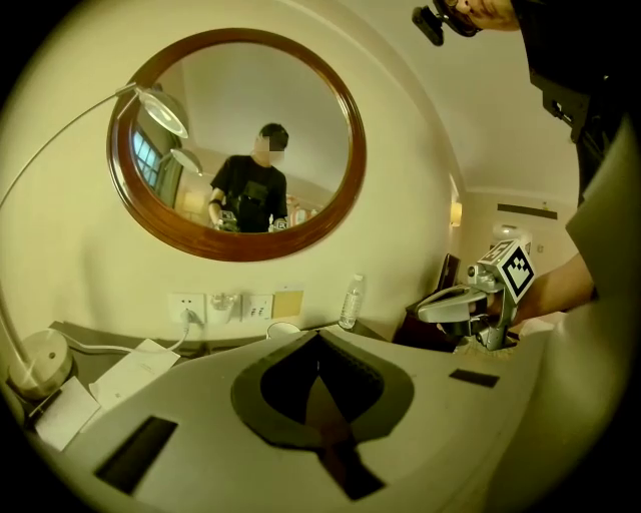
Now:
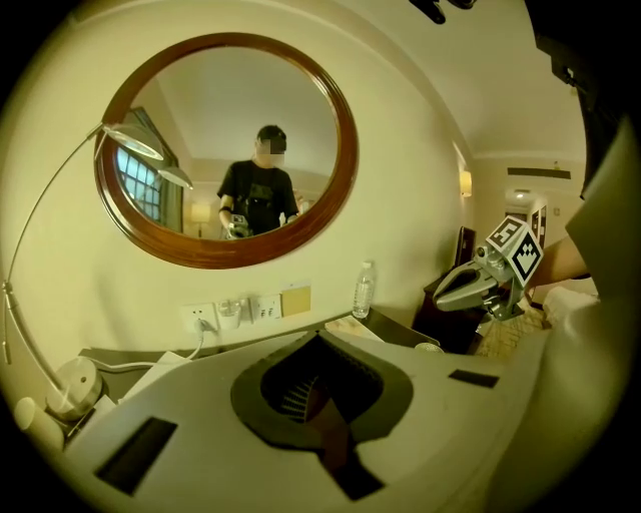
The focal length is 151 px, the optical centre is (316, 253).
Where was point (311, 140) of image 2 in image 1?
[325, 153]
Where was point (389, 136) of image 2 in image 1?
[393, 161]
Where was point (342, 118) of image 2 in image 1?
[355, 138]
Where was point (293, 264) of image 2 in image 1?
[291, 266]
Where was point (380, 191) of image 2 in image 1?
[378, 210]
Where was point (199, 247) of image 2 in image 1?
[202, 235]
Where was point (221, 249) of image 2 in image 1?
[223, 241]
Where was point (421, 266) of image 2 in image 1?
[406, 285]
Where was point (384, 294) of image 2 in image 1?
[369, 308]
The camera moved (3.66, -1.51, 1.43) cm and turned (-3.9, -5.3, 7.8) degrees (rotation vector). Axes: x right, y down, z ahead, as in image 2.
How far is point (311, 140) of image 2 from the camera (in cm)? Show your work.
In image 1: (325, 153)
Lens distortion: too large to triangulate
Estimated depth ~ 40.6 cm
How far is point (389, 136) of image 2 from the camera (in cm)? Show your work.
In image 1: (393, 161)
Lens distortion: too large to triangulate
Estimated depth ~ 58.5 cm
